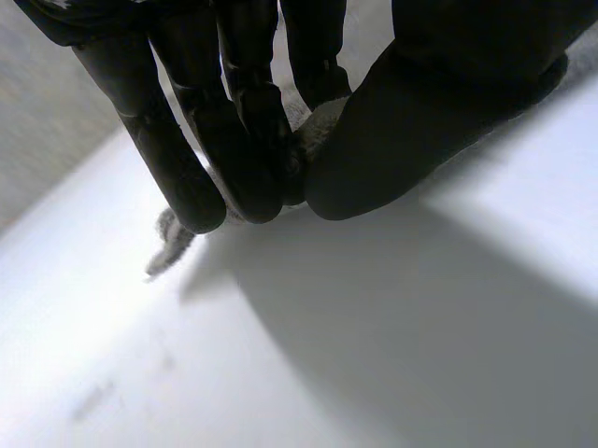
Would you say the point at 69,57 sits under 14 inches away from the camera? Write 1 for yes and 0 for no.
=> 0
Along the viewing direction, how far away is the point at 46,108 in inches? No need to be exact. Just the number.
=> 23
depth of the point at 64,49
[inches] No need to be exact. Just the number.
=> 22
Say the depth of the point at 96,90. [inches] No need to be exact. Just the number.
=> 24
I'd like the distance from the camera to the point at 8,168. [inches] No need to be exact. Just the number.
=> 23
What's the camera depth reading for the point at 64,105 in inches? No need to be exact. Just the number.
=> 23
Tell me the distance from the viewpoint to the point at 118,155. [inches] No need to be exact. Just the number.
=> 21
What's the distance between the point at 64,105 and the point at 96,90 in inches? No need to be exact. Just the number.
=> 2
